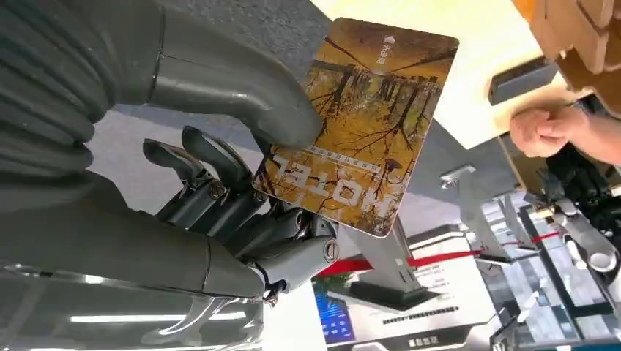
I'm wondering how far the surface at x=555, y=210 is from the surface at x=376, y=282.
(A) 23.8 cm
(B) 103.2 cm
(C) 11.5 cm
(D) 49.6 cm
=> B
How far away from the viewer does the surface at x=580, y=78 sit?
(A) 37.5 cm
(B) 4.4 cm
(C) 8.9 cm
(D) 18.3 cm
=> D
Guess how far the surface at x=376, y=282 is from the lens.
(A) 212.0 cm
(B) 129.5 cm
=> B
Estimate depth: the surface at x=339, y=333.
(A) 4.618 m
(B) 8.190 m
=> B
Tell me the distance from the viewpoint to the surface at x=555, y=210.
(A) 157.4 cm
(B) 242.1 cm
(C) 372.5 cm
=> A
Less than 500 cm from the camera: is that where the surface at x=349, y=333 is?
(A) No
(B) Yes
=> A
